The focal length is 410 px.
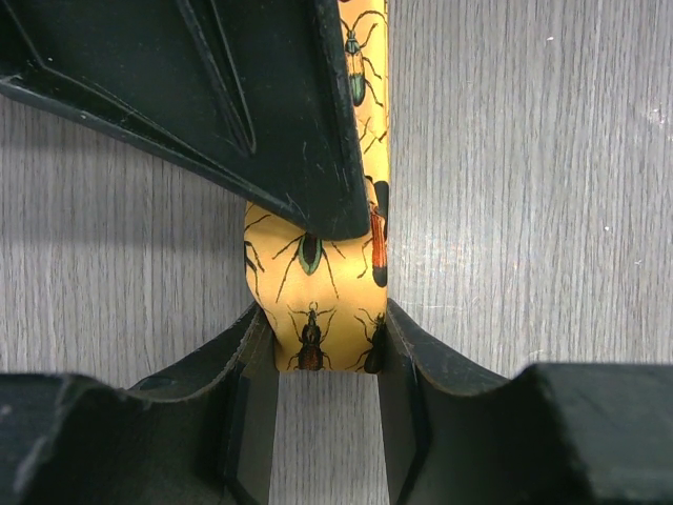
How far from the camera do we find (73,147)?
149 millimetres

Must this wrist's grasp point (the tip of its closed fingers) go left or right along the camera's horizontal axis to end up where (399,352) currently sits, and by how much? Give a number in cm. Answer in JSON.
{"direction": "right", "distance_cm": 1.7}

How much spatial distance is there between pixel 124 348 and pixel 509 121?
168 millimetres

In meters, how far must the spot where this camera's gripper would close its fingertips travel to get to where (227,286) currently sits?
0.038

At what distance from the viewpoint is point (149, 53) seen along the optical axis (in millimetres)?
76

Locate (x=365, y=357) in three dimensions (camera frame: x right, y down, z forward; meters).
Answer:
(0.008, 0.029, 0.115)

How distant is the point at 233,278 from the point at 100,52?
0.299 ft

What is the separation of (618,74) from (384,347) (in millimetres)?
142

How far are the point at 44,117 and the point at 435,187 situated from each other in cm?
14.6

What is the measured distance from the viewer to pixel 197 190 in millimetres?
152

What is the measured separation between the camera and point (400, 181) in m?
0.155

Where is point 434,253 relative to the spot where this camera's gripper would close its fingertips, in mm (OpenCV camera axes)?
(40, -19, 7)

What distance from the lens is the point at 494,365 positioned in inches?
6.27

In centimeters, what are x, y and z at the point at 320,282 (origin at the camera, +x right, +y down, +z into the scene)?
(-0.5, 0.7, 11.1)

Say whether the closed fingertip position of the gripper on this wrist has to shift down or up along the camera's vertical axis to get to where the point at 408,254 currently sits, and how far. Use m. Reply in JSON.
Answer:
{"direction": "up", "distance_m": 0.018}

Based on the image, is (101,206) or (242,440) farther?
(101,206)

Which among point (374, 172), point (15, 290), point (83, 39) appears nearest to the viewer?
point (83, 39)

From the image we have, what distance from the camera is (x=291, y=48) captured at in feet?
0.257

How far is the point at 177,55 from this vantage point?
7.7cm

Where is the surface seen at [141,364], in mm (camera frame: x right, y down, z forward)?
(-73, 41, 153)

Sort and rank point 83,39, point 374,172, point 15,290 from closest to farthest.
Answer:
1. point 83,39
2. point 374,172
3. point 15,290

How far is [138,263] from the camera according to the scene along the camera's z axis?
5.97 inches

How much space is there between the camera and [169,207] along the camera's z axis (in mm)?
152

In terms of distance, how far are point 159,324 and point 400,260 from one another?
0.093 meters

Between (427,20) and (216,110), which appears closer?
(216,110)

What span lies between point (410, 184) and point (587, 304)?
84 mm

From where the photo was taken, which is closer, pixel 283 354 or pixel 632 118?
pixel 283 354
